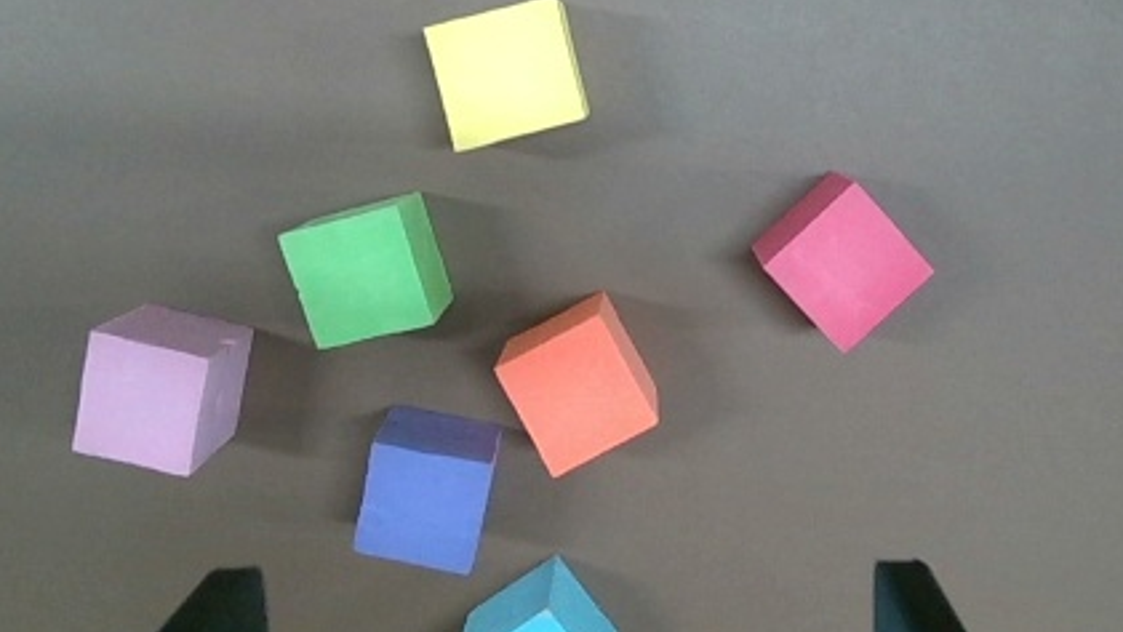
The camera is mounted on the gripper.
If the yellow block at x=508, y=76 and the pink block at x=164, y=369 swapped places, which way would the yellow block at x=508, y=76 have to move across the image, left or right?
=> left
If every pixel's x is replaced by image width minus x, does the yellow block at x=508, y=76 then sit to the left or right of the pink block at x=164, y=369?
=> left
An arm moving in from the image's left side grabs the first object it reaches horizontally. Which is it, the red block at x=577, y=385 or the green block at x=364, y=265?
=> the green block
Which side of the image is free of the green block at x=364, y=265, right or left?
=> right
